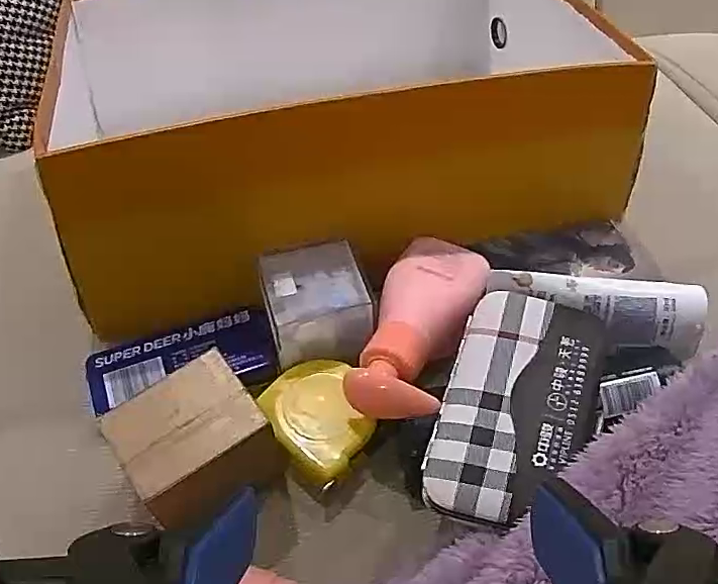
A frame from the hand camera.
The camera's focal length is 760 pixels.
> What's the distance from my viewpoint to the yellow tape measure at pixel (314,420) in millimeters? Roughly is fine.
293
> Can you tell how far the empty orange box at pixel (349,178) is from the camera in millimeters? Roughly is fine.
308
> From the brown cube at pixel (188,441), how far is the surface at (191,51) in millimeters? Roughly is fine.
286
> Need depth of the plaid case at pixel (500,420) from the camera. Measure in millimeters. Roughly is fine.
265
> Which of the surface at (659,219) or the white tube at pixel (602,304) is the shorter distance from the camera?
white tube at pixel (602,304)
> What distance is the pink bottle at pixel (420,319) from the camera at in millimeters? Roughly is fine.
302
